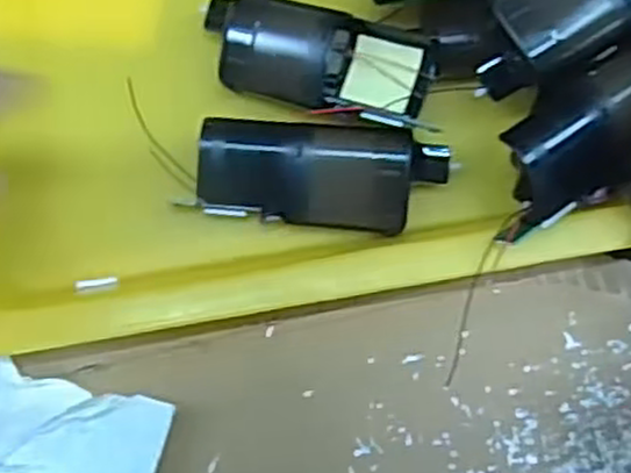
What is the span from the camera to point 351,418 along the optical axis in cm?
30.0

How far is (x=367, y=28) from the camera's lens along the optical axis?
31.5 centimetres

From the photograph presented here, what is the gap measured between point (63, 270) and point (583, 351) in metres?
0.188

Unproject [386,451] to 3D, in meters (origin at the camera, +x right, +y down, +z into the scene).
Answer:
(0.024, 0.073, 0.297)

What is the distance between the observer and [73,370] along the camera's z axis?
1.014ft

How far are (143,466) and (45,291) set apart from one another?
7.8 centimetres

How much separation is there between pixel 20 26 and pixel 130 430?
0.561 feet

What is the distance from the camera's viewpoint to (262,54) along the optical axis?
0.308m

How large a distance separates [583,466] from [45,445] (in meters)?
0.177

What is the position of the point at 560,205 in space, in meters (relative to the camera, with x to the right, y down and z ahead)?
(0.080, -0.010, 0.279)

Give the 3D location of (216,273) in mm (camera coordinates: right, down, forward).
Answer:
(-37, 13, 319)

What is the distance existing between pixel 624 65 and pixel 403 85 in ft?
0.249

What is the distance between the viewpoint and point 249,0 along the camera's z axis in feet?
1.024

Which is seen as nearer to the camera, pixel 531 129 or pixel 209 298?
pixel 531 129

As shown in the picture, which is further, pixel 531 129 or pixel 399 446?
pixel 399 446

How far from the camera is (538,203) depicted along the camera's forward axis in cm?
27.7

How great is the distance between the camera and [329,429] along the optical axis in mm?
299

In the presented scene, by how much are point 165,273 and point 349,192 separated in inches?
2.97

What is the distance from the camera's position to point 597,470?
0.964ft

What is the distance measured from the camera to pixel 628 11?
0.286m

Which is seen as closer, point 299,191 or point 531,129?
point 531,129
